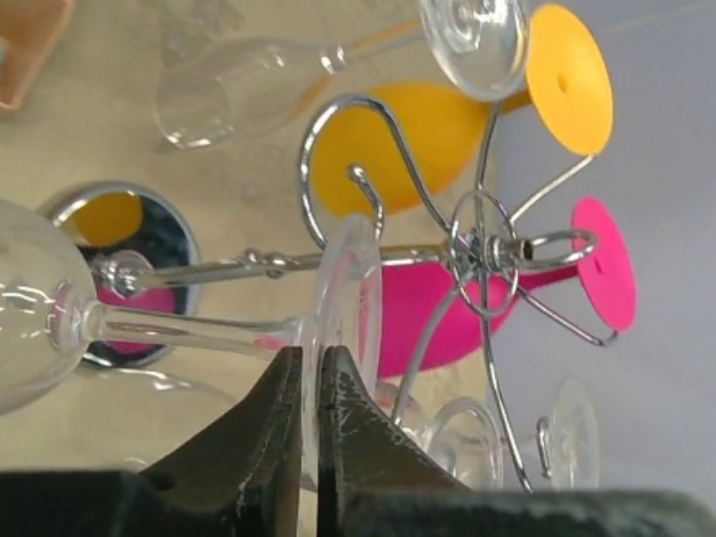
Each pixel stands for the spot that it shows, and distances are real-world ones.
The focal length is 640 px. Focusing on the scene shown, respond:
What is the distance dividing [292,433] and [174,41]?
0.514 metres

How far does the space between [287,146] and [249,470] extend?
0.584 metres

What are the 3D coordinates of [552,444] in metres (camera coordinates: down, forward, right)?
(0.080, 0.292, 0.089)

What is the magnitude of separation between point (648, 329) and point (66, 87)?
74.8cm

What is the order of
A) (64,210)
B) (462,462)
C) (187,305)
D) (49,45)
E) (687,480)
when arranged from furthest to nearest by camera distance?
(687,480), (187,305), (64,210), (49,45), (462,462)

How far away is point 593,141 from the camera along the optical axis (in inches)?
12.29

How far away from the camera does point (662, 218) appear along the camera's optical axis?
863 mm

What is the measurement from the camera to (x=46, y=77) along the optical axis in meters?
0.453

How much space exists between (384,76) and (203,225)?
1.093 feet

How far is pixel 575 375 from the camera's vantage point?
2.956 feet

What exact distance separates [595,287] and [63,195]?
0.368m

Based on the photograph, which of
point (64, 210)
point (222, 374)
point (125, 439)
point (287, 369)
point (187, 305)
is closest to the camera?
point (287, 369)

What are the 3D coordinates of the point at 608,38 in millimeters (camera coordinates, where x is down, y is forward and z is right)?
(-347, 949, 378)

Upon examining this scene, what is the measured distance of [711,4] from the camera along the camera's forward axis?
2.845ft

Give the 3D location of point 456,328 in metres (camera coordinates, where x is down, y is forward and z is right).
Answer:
(0.037, 0.399, 0.061)

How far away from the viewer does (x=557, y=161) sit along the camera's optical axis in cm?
96.8

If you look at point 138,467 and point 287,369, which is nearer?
point 287,369

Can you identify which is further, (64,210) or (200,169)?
(200,169)

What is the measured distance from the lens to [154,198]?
503 millimetres

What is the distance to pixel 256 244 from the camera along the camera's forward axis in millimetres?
603

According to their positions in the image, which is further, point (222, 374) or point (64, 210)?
point (222, 374)

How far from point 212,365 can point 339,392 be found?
0.470 meters

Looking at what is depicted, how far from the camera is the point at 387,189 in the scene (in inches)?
15.09
